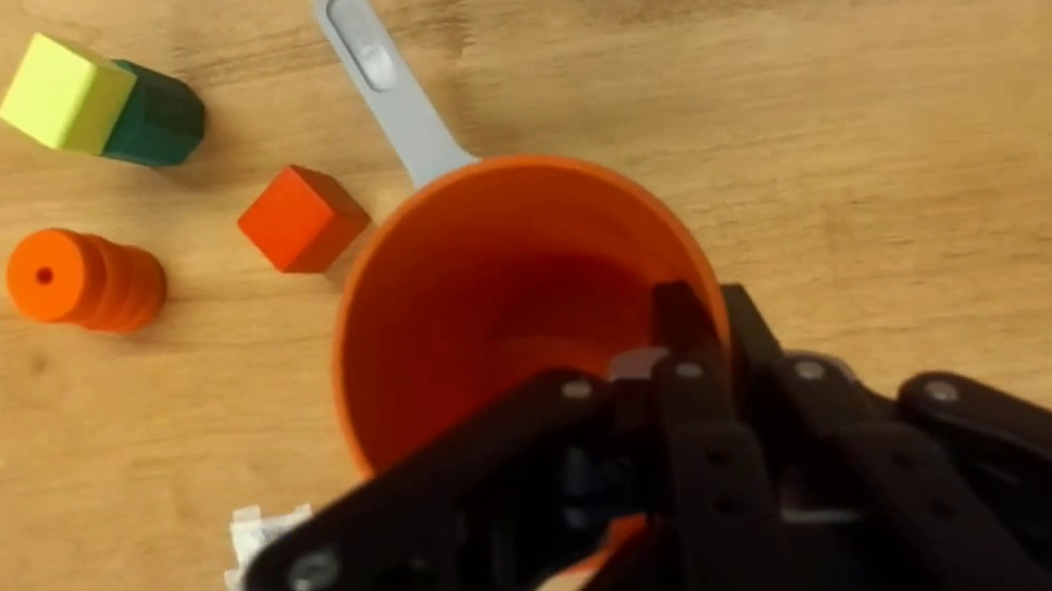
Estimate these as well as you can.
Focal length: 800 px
The real width of the orange block at [303, 218] is roughly 4 centimetres.
The distance from the camera to the yellow block at [65, 95] is 28 centimetres.
In this image, the depth of the green block at [157, 117] is roughly 32 centimetres.
